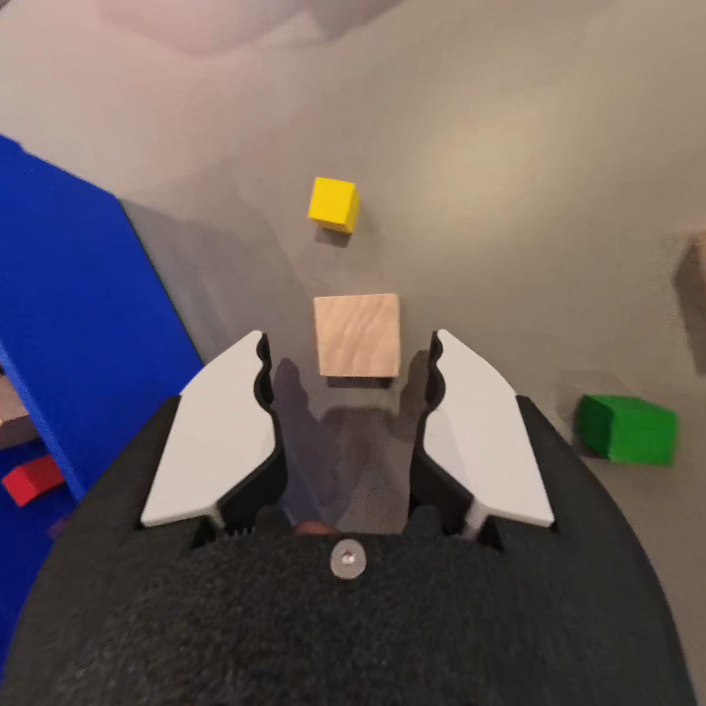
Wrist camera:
Question: I need to know if the spot at pixel [72, 261] is closer than 10 inches to the camera. Answer yes or no.
Answer: yes

Question: Distance between the spot at pixel [328, 358] and the spot at pixel [487, 78] please
No need to be exact.
Answer: approximately 6 inches

Question: From where this photo was taken, how far away is the spot at pixel [339, 422]? No need to be exact.
Answer: approximately 8 inches

Question: Not the pixel distance, the real one: how far is the spot at pixel [339, 422] from the spot at pixel [307, 591]? No need to be exact.
Answer: approximately 6 inches

